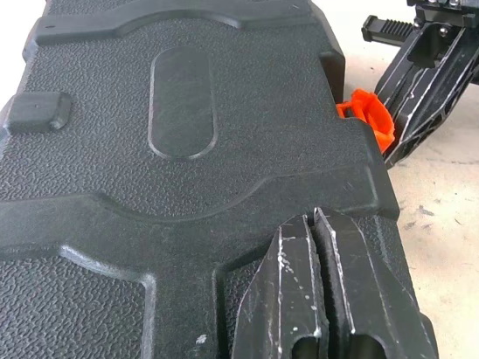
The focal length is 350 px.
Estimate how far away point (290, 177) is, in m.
0.112
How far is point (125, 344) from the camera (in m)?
0.081
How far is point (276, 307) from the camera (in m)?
0.071
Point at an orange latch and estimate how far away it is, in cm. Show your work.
Pixel: (365, 107)
Edges: (351, 99), (394, 137)
Apparent span = √((394 − 351)² + (137 − 99)²) = 57 px
True span ≈ 2.5 cm
Depth = focal length × true span ÷ apparent span = 350 × 2.5 ÷ 57 = 15.4 cm
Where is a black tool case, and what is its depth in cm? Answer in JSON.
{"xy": [171, 128], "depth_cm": 12.4}
